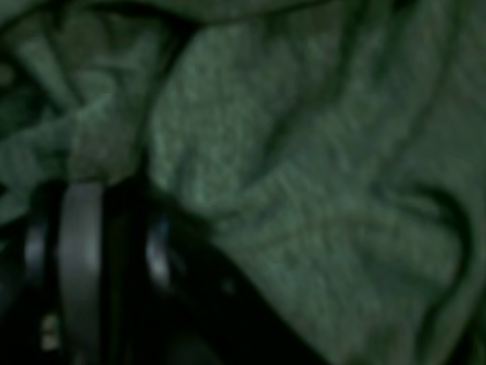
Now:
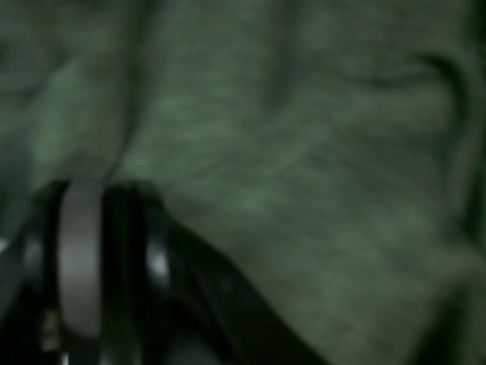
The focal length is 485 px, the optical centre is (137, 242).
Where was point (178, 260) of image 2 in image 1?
on the gripper
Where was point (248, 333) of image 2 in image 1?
on the gripper
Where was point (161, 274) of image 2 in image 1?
on the gripper
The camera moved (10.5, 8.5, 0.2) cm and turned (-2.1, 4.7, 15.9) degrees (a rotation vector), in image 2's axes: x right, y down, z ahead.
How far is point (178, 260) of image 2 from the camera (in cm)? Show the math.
Match in image 1: it moves with the camera, so can't triangulate
Depth ≈ 8.9 cm
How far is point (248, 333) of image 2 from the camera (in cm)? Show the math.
Match in image 1: it moves with the camera, so can't triangulate
Depth ≈ 7.2 cm
